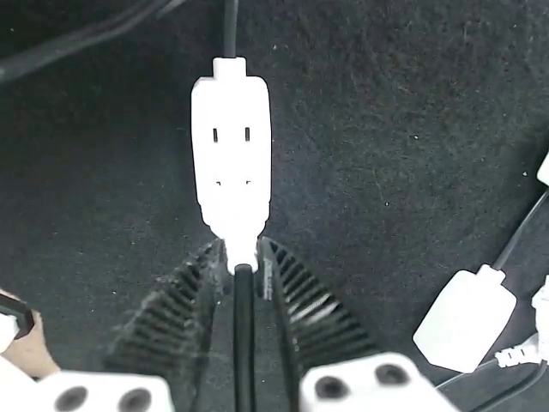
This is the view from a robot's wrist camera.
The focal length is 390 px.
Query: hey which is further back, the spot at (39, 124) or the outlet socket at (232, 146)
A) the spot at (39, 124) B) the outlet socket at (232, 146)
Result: A
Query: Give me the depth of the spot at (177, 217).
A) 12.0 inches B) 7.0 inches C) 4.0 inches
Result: B
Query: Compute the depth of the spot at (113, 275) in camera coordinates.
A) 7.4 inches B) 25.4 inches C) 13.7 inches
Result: A
